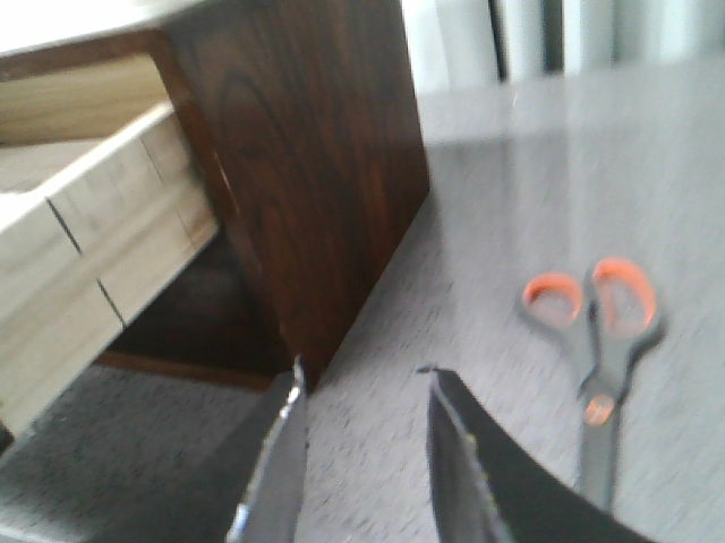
If the scissors at 605,342 stays put, which way does the drawer at 107,215 go to reach it, right or left?
Answer:
right
Against the drawer at 107,215, is the scissors at 605,342 down or up in the picture?
Answer:
down
